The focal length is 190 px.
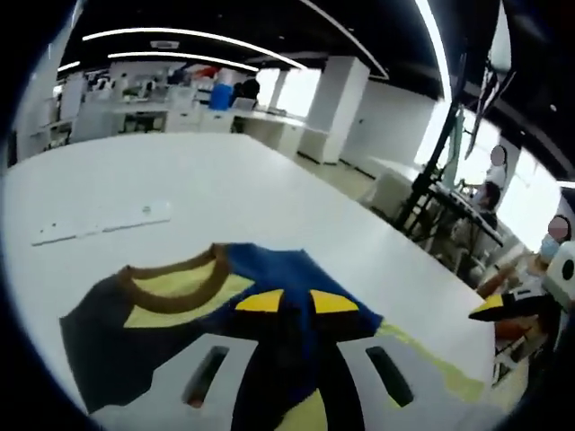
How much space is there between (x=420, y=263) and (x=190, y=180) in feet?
1.68

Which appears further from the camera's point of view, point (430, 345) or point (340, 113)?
point (340, 113)

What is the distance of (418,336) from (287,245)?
232 millimetres

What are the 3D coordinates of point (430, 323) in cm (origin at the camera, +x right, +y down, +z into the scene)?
(20.1, 16.7, 19.2)

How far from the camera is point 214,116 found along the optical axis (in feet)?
5.95

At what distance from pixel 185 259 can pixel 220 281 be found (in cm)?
5.3

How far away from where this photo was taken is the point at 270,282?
0.663 ft

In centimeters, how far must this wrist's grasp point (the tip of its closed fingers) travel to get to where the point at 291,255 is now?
12.6

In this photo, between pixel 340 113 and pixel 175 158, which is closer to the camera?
pixel 175 158

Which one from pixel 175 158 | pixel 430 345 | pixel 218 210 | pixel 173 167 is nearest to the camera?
pixel 430 345

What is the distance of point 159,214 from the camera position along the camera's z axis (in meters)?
0.24

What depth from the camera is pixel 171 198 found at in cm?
28.0

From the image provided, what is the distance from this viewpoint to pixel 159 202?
0.26 m

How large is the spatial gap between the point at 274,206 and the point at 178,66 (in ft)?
20.80

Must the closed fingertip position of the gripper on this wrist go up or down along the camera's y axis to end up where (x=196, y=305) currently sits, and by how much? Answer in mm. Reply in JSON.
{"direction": "down", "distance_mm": 39}

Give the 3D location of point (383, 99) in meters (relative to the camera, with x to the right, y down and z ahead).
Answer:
(2.159, -2.744, 3.730)

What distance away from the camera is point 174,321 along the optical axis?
125mm

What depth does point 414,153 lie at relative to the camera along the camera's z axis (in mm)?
3530

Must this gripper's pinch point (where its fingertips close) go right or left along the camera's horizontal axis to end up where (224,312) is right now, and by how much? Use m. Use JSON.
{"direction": "left", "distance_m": 0.064}

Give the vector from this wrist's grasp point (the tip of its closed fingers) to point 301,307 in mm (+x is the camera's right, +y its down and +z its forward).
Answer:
(9, 50, 57)

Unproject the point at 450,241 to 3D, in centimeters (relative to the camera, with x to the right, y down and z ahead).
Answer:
(138.8, 27.4, 127.0)

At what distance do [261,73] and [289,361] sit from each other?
296.60 inches

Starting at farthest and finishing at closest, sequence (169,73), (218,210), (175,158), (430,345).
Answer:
(169,73)
(175,158)
(218,210)
(430,345)

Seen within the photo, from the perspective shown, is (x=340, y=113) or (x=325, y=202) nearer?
(x=325, y=202)

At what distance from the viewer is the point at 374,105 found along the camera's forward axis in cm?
390.7

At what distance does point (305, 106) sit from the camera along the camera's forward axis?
4.71 m

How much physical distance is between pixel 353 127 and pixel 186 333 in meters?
5.08
